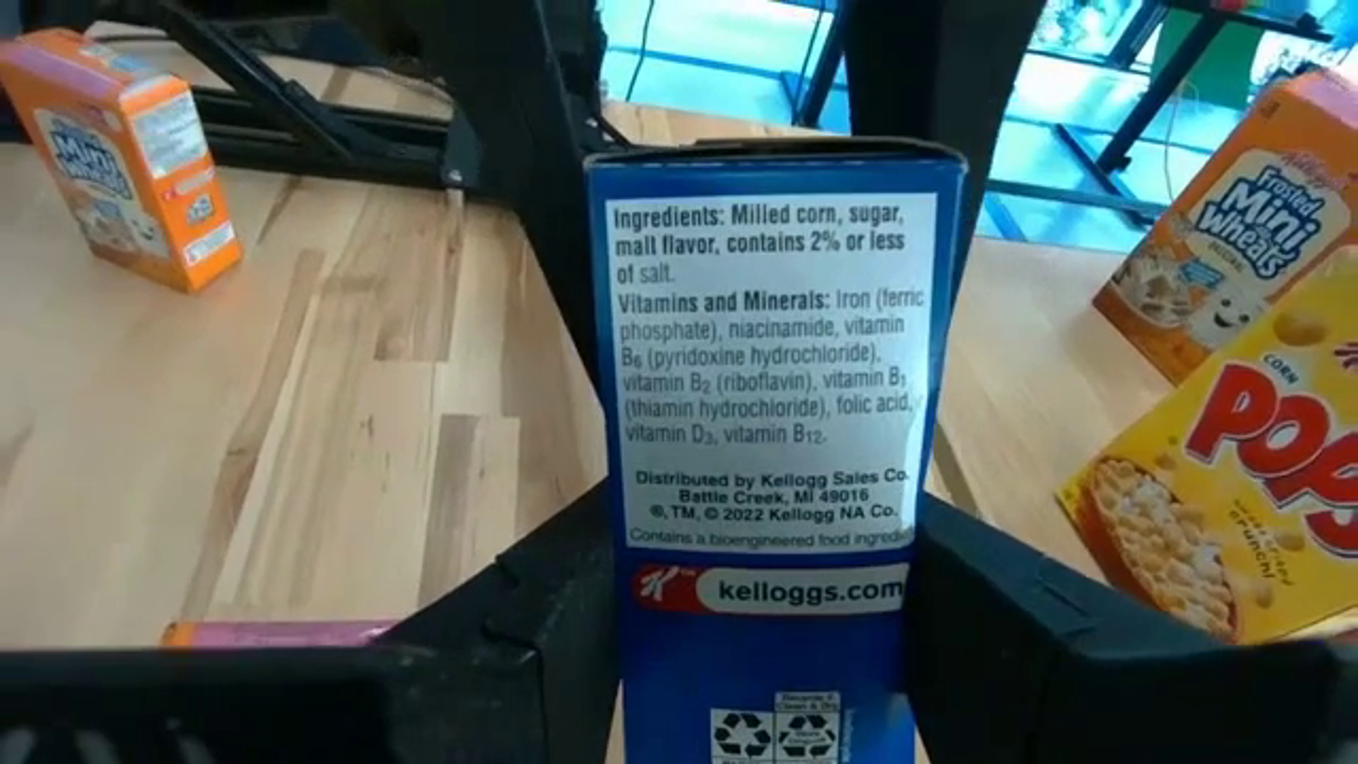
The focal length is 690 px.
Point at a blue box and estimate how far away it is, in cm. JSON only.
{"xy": [769, 404], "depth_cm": 8.0}
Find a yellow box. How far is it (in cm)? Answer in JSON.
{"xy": [1229, 489], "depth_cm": 20.2}
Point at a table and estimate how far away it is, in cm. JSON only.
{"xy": [319, 425], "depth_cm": 37.8}
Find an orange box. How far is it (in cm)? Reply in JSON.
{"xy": [124, 145], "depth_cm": 34.5}
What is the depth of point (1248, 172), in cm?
28.8
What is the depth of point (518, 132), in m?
0.09
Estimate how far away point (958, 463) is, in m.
0.26
